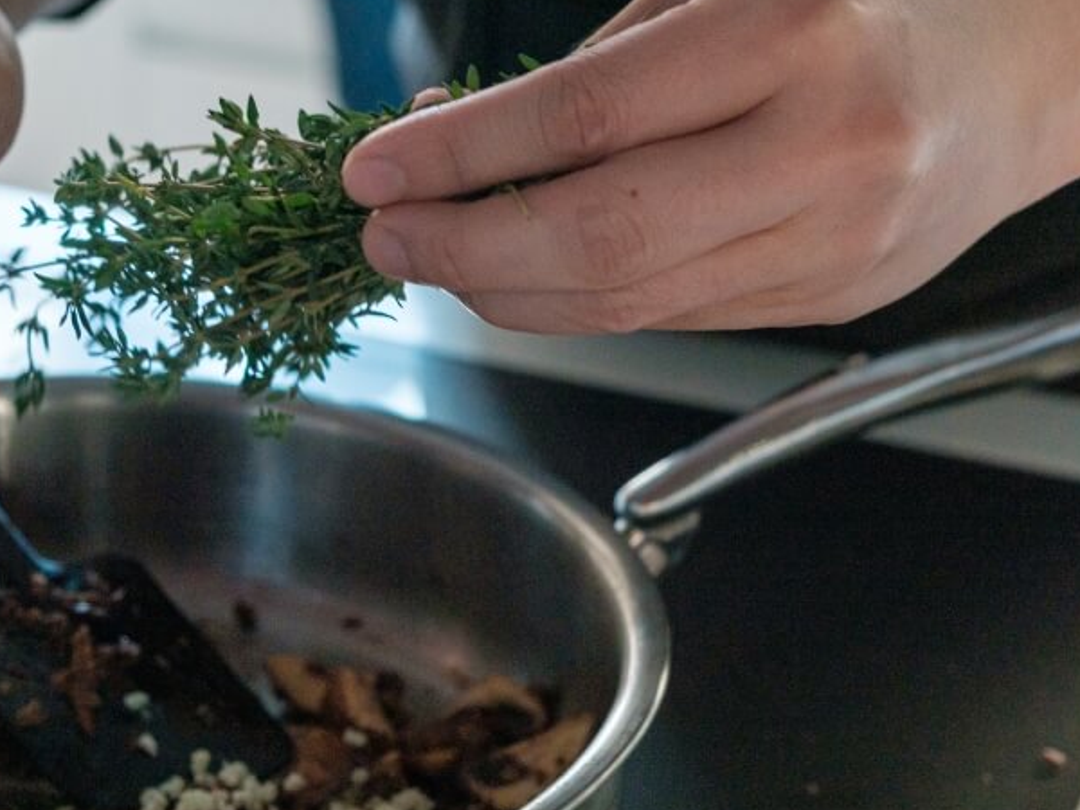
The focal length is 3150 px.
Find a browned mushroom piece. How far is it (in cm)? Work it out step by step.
Pixel: (528, 765)
Endpoints: (472, 796), (591, 724)
Size in pixels = √((591 − 472)² + (796 − 724)²) = 139 px
Actual size ≈ 3.5 cm
Distance from the camera = focal length × actual size ÷ size in pixels = 3150 × 3.5 ÷ 139 = 79.3 cm
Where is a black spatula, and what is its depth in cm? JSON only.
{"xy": [67, 630], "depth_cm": 83.2}
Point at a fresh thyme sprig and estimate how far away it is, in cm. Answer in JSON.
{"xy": [206, 254], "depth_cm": 72.0}
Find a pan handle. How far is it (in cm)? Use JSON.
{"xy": [924, 386], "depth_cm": 84.8}
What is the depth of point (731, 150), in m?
0.680
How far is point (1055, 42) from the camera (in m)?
0.742
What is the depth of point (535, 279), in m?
0.682
